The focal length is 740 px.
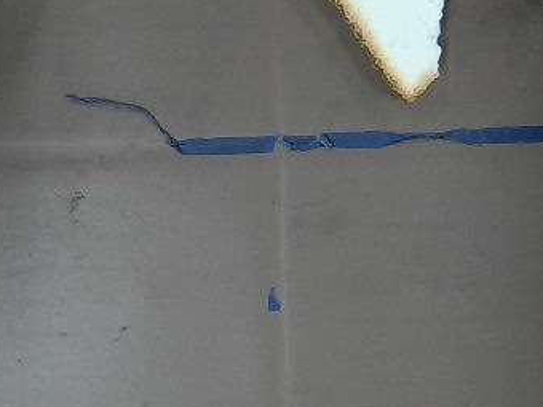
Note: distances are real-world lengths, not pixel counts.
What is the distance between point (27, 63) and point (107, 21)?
52 mm

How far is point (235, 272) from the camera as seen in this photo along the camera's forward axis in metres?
0.450

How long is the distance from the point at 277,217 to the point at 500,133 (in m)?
0.141

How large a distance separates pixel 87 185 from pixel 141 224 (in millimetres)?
39

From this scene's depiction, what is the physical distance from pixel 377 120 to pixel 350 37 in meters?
0.051

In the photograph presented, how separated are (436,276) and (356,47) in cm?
14.6

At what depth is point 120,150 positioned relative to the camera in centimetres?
43.7

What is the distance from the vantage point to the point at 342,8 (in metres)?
0.415

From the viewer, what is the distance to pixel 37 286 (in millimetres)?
448

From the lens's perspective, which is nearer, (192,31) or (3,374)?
(192,31)

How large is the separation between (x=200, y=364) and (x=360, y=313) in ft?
0.338

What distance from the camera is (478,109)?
439 mm

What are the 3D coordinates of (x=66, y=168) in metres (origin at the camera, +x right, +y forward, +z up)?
(-0.121, 0.438, 0.021)

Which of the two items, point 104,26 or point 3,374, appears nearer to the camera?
point 104,26

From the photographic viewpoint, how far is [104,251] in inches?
17.56

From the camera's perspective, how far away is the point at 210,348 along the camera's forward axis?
1.498 feet

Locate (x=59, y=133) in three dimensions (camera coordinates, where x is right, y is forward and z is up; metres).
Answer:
(-0.124, 0.434, 0.041)

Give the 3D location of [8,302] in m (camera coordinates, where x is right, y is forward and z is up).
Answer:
(-0.159, 0.449, -0.060)

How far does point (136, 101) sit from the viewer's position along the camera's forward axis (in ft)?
1.420

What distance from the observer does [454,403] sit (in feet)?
1.529
